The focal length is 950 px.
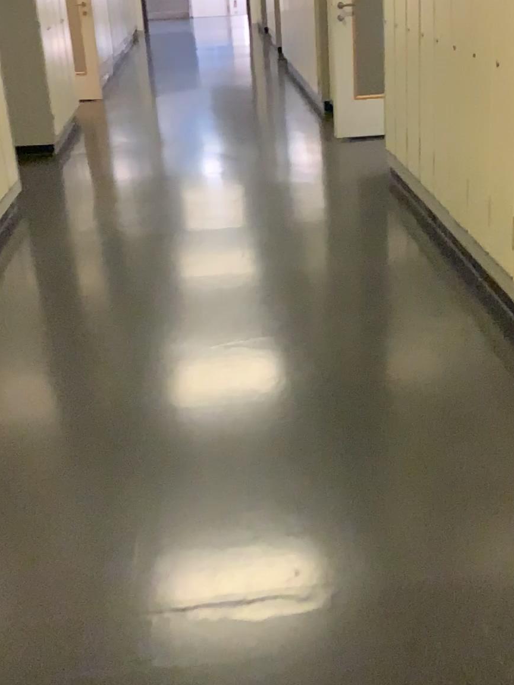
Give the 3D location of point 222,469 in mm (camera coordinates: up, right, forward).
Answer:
(-377, -100, 2826)

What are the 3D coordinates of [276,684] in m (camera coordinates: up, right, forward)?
(-0.71, 0.04, 2.00)

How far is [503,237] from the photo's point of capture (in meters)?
3.63

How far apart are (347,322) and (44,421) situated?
128 centimetres

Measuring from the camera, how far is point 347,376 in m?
3.36

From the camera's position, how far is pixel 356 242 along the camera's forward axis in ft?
15.5

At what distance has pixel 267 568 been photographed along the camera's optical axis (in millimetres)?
2373

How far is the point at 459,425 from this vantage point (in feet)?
9.82

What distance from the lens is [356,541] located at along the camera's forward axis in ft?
8.04

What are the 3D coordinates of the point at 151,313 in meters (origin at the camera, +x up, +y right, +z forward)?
(0.12, -0.45, 4.04)

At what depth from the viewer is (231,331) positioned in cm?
380

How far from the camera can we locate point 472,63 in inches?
151

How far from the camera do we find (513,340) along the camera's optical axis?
3.56 meters
